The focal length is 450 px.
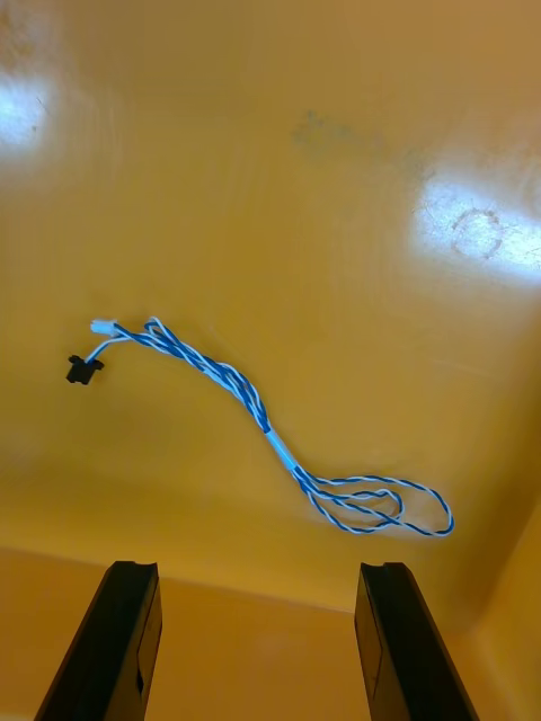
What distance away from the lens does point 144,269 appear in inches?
6.67

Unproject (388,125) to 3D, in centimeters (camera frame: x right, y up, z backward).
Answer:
(4.5, 8.4, -15.8)

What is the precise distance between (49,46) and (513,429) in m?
0.231

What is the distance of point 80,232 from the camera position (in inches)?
6.50

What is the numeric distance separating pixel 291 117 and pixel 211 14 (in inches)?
1.63

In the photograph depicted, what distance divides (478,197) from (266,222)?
3.15 inches

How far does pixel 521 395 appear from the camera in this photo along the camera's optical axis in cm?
18.8

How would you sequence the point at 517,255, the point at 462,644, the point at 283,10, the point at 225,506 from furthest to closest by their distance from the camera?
1. the point at 462,644
2. the point at 225,506
3. the point at 517,255
4. the point at 283,10

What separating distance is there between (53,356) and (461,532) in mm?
198

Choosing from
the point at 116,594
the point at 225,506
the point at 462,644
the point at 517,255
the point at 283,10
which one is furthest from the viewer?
the point at 462,644

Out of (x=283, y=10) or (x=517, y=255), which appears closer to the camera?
(x=283, y=10)

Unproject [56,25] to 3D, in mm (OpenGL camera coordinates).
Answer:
(-68, 111, -146)

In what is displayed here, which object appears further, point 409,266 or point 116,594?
point 409,266

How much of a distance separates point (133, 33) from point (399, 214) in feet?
0.365

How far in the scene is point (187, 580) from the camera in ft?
0.691

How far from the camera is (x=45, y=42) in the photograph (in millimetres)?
148

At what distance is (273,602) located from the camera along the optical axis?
21.5cm

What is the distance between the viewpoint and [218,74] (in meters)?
0.152

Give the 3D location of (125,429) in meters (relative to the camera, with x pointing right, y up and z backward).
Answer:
(-0.057, -0.029, -0.188)

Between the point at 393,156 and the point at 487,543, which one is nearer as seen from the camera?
the point at 393,156

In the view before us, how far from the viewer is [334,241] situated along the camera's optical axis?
0.169 metres

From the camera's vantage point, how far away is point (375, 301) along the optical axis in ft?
0.575

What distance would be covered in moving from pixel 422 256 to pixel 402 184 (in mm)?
28
